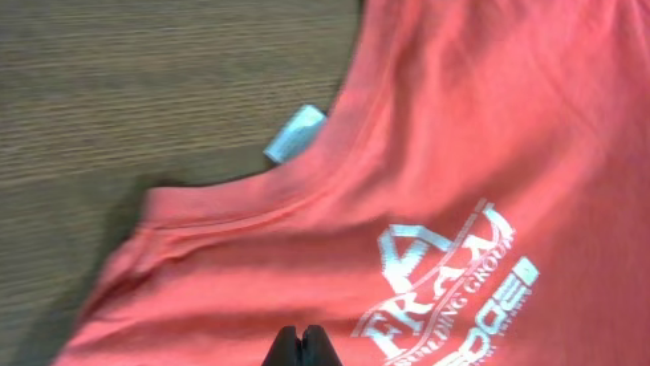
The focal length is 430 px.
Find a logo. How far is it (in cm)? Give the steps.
Position in the image: (409, 322)
Opposite edges: (382, 352), (505, 219)
Apparent span = √((505 - 382)² + (352 - 219)²) = 181 px
Actual span ≈ 10.0 cm
Depth = focal length · actual span / apparent span = 430 · 10.0 / 181 = 23.8 cm
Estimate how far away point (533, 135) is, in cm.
24.7
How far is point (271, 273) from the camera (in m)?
0.210
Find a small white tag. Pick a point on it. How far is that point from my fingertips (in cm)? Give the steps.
Where the fingertips would meet: pixel (301, 347), depth ≈ 9.5 cm
Small white tag: pixel (297, 134), depth ≈ 21.7 cm
Forward = object depth - fingertip depth = 21.7 - 9.5 = 12.2 cm
Right of the fingertips ≈ -0.3 cm
Down from the fingertips ≈ -6.4 cm
Distance = √(forward² + right² + down²) = √(12.2² + (-0.3)² + (-6.4)²) = 13.8 cm
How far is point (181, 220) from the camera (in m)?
0.200
